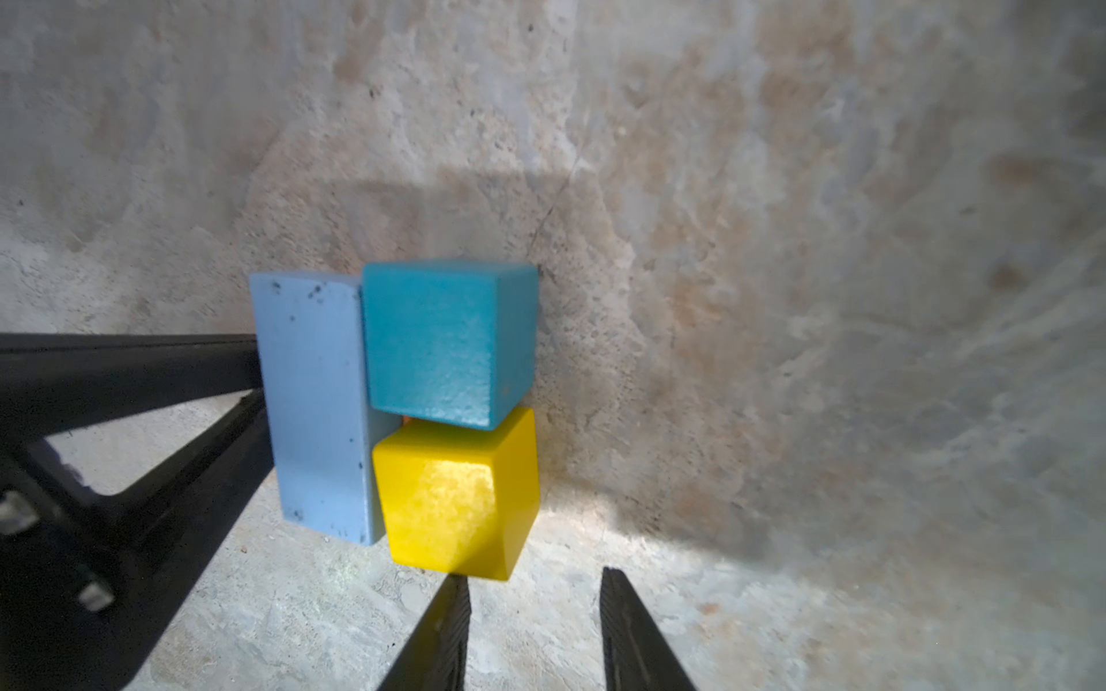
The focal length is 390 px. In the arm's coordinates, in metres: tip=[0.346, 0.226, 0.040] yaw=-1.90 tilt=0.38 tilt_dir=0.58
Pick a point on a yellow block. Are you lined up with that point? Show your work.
Yellow block: pixel (455, 476)
Spot straight below the gripper: (551, 534)
Error right in the image: about -0.014 m
Error up in the image: about 0.031 m
Image right, in the arm's axes = (cos(yaw), sin(yaw)) = (cos(-1.90), sin(-1.90)) = (-0.323, -0.946)
Image up, in the arm's axes = (-sin(yaw), cos(yaw)) = (0.946, -0.323)
Move = error right * image right + error up * image up = -0.014 * (-0.323, -0.946) + 0.031 * (0.946, -0.323) = (0.034, 0.003) m
Target = tip + move = (0.346, 0.226) + (0.034, 0.003) = (0.380, 0.229) m
Distance to move = sqrt(0.034^2 + 0.003^2) = 0.034 m
Lined up (within 0.02 m)? 0.034 >= 0.02, so no
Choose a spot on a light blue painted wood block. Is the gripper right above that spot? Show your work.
Light blue painted wood block: pixel (328, 430)
Spot straight below the gripper: (551, 534)
Error right in the image: about -0.046 m
Error up in the image: about 0.038 m
Image right, in the arm's axes = (cos(yaw), sin(yaw)) = (cos(-1.90), sin(-1.90)) = (-0.323, -0.946)
Image up, in the arm's axes = (-sin(yaw), cos(yaw)) = (0.946, -0.323)
Move = error right * image right + error up * image up = -0.046 * (-0.323, -0.946) + 0.038 * (0.946, -0.323) = (0.051, 0.031) m
Target = tip + move = (0.346, 0.226) + (0.051, 0.031) = (0.397, 0.257) m
Distance to move = sqrt(0.051^2 + 0.031^2) = 0.060 m
Lined up (within 0.02 m)? 0.060 >= 0.02, so no
